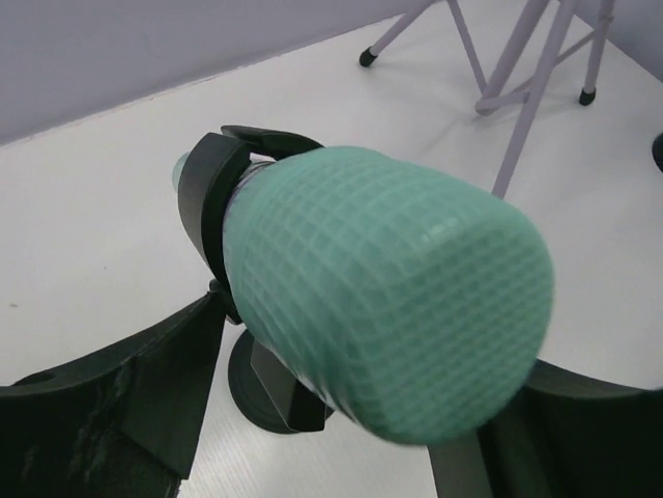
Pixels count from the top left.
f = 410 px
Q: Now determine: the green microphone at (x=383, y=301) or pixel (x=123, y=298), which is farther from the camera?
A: pixel (x=123, y=298)
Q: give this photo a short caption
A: green mesh-headed microphone in a black holder
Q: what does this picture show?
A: a mint green, mesh-patterned object that looks like a microphone sits in a black clip above a white surface, with dark gripper fingers at the bottom edge.
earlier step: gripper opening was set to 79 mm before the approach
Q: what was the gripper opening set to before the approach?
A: 79 mm
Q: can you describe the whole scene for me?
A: a pale green, rounded object with a mesh texture, likely a microphone, is held in a black clip on a stand with a round black base. it's on a white surface next to a greyish wall, and light-coloured tripod-style legs with dark tips stand in the background. black gripper fingers reach in from the bottom corners.
